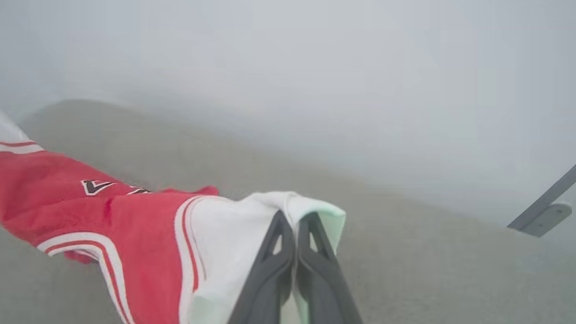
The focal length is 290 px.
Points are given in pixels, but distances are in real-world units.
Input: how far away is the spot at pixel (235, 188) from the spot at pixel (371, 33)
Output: 29.4 cm
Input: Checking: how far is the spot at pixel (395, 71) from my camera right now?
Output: 45.0 cm
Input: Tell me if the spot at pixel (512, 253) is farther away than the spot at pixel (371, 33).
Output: nope
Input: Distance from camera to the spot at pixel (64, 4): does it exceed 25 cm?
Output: yep
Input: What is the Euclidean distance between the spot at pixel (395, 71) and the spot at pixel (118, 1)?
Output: 52.2 cm
